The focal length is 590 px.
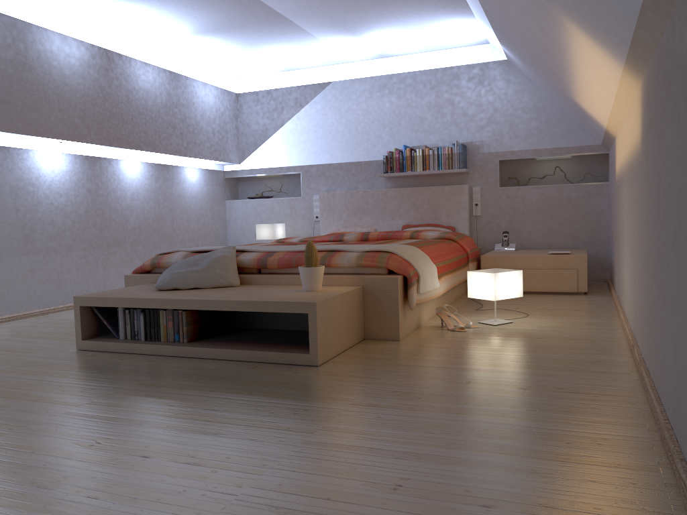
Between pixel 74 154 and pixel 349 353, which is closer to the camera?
pixel 349 353

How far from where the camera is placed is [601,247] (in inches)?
224

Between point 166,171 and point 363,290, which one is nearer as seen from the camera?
point 363,290

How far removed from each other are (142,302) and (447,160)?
371 centimetres

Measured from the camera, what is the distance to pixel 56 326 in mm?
4180

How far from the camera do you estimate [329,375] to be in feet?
8.62

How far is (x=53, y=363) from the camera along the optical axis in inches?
119

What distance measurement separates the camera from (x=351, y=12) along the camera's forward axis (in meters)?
4.90

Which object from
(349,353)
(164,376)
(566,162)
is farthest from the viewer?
(566,162)

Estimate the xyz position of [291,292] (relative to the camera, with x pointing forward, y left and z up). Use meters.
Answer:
(3.20, 0.28, -0.19)

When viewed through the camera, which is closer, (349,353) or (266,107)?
(349,353)

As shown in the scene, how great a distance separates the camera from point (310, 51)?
237 inches

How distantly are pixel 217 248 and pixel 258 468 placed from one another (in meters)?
2.49

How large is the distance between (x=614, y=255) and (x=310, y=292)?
2.84m

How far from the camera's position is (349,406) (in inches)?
86.5

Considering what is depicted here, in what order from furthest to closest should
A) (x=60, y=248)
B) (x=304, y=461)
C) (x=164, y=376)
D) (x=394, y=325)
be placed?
(x=60, y=248), (x=394, y=325), (x=164, y=376), (x=304, y=461)

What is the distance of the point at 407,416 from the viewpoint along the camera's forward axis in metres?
2.06

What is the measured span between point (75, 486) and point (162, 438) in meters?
0.36

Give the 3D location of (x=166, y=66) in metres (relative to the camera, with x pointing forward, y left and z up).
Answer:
(5.83, 1.74, 1.88)

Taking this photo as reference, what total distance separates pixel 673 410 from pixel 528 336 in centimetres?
160

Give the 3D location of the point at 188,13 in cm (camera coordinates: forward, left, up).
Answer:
(480, 125, 197)

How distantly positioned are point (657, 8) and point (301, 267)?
2.01 m

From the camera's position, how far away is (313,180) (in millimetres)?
6744
